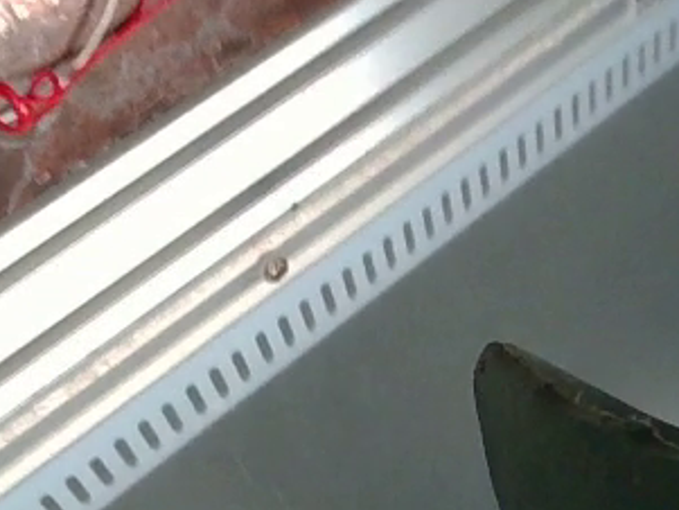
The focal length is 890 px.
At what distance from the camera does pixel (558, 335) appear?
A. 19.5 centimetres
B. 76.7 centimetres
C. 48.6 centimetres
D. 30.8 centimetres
C
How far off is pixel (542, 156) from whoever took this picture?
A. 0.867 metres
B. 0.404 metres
B
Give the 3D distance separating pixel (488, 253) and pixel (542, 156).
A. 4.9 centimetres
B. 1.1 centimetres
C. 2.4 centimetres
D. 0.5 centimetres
A
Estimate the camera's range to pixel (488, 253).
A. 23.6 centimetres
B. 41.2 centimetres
B
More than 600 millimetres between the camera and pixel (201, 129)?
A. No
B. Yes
A
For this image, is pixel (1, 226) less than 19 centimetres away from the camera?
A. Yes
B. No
B
